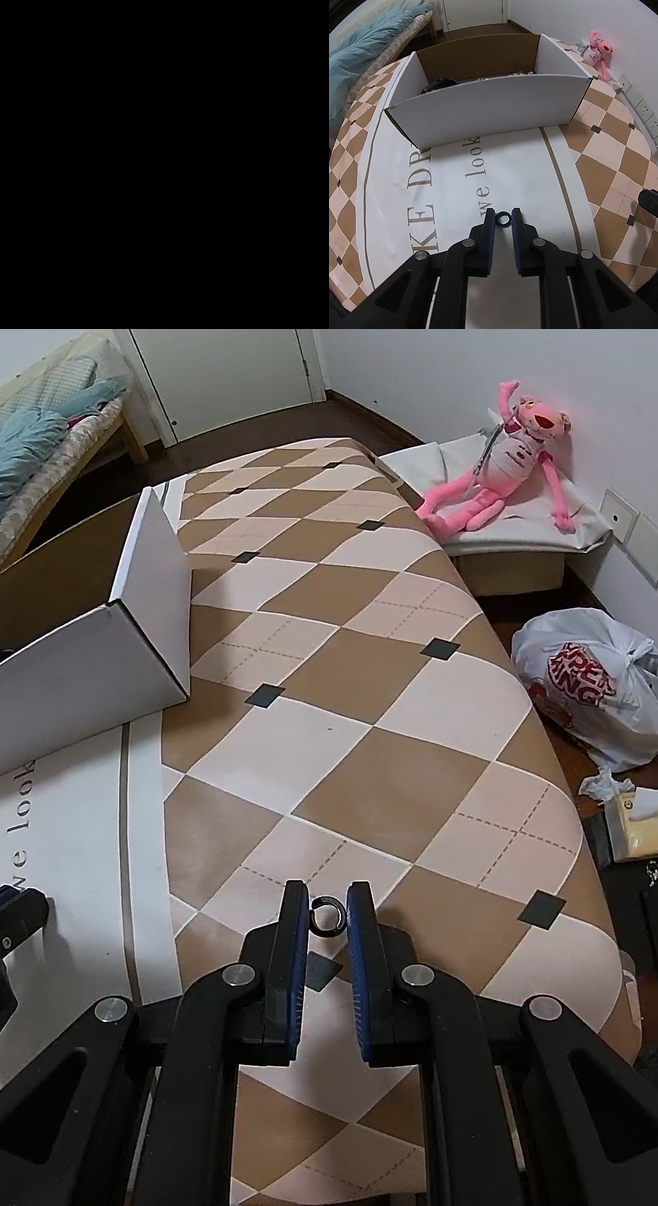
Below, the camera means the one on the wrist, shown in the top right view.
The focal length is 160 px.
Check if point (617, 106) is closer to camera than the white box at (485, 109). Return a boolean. False
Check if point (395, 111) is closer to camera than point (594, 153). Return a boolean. True
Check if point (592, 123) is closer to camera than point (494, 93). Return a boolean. False
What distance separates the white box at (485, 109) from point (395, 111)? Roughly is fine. 8 centimetres.
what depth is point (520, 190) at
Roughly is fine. 14 centimetres.
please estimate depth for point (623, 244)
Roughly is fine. 10 centimetres.
